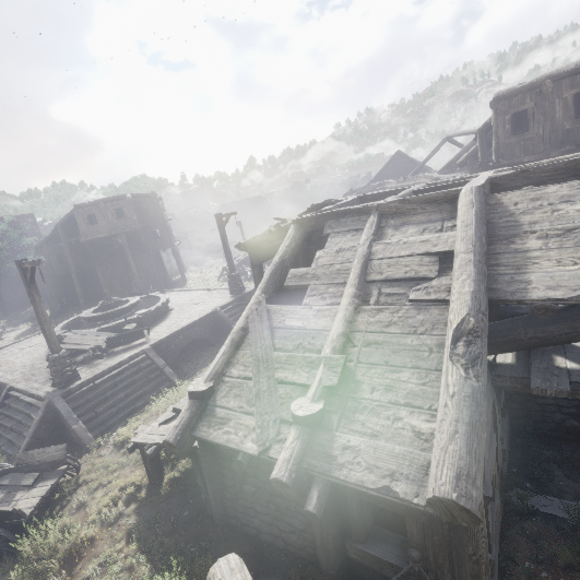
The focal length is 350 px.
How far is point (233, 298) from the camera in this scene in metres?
19.4

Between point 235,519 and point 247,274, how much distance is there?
26.9 metres

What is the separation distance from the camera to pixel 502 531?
648cm

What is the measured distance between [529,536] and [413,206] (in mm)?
6532

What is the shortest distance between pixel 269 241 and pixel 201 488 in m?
6.88

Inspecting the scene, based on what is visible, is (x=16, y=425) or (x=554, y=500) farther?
(x=16, y=425)

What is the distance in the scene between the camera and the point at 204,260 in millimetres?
54820

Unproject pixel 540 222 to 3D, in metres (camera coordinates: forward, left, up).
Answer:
(6.29, -4.45, 1.22)

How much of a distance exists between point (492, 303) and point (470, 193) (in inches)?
104

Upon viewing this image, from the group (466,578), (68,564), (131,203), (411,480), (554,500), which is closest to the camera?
(411,480)

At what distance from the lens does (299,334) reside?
708cm

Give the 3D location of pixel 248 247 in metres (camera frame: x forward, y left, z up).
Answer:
(11.58, 1.40, 1.45)

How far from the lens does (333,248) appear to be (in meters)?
8.48

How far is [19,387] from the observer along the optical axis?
13.5m

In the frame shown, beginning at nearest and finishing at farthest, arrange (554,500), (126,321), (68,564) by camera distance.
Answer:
(554,500) < (68,564) < (126,321)

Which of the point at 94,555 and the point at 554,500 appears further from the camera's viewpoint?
the point at 94,555

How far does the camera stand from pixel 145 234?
33609 millimetres

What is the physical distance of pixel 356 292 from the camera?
7.06 metres

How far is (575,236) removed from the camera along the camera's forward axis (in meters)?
5.79

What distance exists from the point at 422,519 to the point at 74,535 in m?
7.79

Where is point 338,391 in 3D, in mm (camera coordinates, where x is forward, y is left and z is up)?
(5807, -773, -1639)

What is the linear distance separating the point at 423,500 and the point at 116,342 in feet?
48.5

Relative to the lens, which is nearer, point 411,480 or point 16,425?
point 411,480
